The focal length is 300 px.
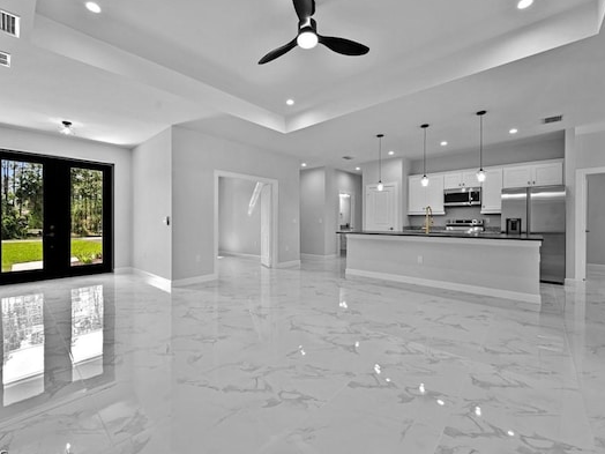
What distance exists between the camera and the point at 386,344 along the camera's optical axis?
2.82m

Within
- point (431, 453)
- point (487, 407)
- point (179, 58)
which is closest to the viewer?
point (431, 453)

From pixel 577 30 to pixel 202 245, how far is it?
5.70 metres

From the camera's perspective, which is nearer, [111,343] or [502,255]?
[111,343]

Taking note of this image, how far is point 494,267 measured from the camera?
473 centimetres

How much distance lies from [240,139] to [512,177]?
226 inches

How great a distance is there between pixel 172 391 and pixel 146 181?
508cm

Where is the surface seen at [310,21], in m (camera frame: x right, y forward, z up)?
(0.06, 2.36, 1.64)

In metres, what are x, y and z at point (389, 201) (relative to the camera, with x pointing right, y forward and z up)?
(2.30, 8.04, 0.69)

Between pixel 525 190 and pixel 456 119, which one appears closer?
pixel 456 119

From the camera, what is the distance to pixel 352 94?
428 centimetres

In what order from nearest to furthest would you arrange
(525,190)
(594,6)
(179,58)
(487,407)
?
1. (487,407)
2. (594,6)
3. (179,58)
4. (525,190)

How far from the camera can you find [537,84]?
12.1 ft

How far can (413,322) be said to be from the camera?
3.43 meters

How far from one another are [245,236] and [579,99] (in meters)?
7.97

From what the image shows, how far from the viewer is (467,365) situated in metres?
2.44

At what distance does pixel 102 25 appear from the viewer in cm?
286

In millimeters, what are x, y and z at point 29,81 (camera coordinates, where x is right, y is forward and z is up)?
(-3231, 3451, 1726)

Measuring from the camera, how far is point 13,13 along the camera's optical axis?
232cm

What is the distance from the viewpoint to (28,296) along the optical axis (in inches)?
179

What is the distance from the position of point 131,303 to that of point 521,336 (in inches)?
185

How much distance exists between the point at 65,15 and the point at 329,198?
7102 millimetres

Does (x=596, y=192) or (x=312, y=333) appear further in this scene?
(x=596, y=192)
